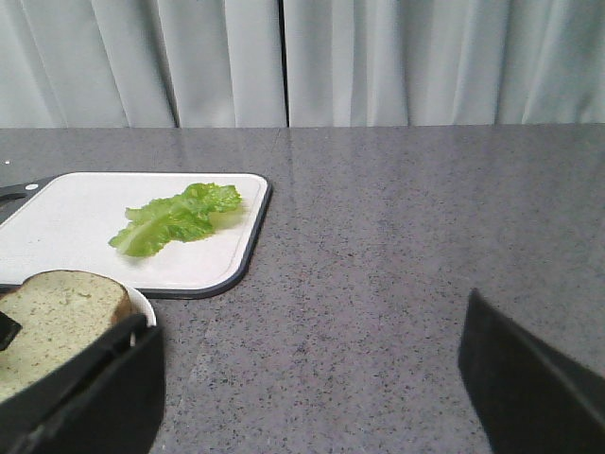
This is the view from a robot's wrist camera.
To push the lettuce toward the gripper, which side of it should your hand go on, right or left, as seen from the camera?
Left
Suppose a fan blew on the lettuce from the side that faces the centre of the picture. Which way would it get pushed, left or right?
Left
